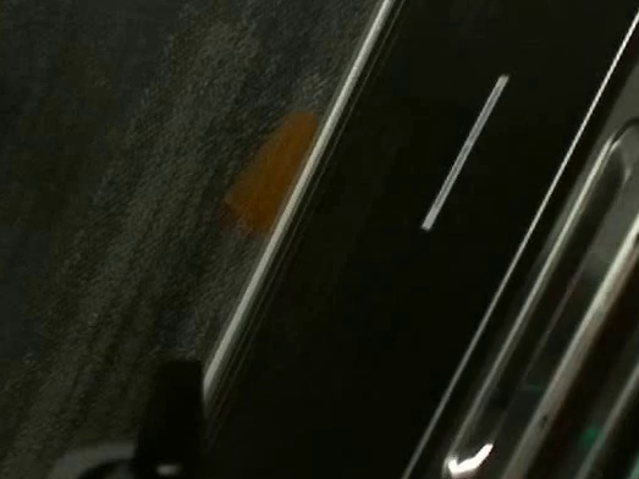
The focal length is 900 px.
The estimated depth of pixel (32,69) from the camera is 88.5 cm.
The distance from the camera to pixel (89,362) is 94.6 cm.
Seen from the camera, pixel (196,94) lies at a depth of 92.5 cm.
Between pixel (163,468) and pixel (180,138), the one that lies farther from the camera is pixel (180,138).
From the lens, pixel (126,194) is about 92.8 cm away.
